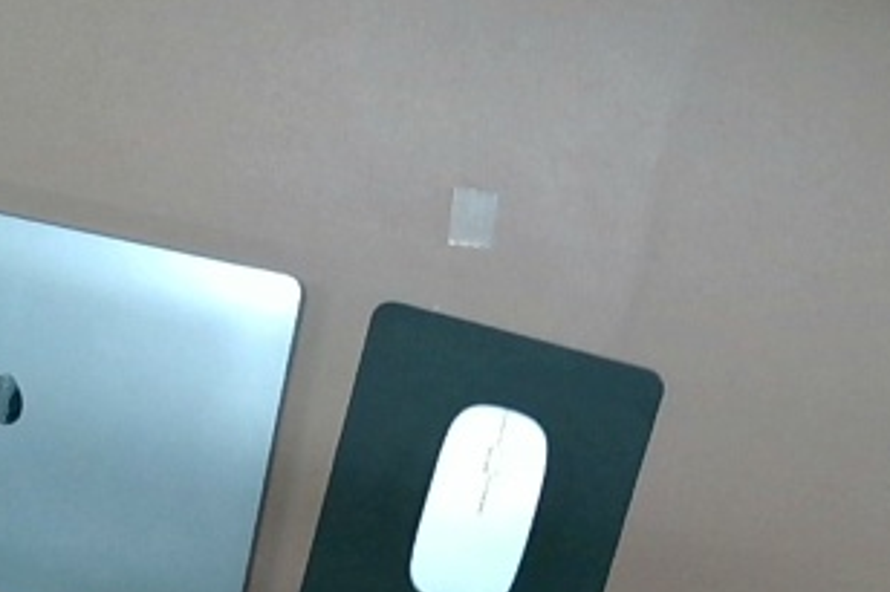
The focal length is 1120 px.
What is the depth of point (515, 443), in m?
0.613
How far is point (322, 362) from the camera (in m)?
0.615
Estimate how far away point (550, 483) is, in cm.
61.5
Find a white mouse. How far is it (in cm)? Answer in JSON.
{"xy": [489, 466], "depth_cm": 61.6}
